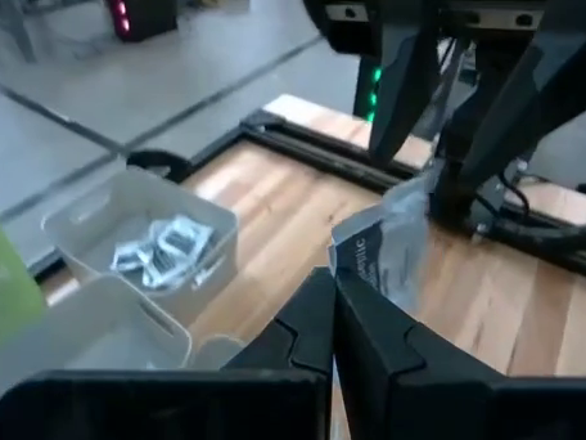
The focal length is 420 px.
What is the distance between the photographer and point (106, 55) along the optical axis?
3119 millimetres

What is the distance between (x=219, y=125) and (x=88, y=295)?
2.120 metres

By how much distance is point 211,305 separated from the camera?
0.482 meters

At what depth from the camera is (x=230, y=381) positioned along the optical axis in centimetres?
3.5

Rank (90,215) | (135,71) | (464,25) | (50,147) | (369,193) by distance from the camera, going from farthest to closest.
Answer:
(135,71) → (50,147) → (369,193) → (90,215) → (464,25)

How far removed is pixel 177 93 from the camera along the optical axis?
270.9cm

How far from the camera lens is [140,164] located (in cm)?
63.0

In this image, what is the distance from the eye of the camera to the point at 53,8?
3.364 meters

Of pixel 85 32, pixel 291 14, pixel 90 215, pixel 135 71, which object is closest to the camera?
pixel 90 215

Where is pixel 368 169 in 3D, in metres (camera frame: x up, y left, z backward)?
(0.080, -0.119, -0.662)

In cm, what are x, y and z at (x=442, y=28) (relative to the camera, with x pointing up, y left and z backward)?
(8.6, -6.7, -18.6)

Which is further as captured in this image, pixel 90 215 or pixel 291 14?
pixel 291 14

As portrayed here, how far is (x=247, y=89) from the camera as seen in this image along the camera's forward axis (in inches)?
108.63

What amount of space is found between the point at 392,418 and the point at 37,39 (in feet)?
13.399

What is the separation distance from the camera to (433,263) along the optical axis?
0.537 meters

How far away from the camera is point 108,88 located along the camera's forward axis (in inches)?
107.57

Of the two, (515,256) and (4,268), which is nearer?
(4,268)

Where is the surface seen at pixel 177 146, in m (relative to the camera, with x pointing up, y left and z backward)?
(0.399, 0.621, -2.250)

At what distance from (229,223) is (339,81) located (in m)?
2.586

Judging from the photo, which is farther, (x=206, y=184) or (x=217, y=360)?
(x=206, y=184)

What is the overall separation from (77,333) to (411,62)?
0.403 m

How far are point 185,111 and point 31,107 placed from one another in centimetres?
95.2

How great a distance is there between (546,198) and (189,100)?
2379mm
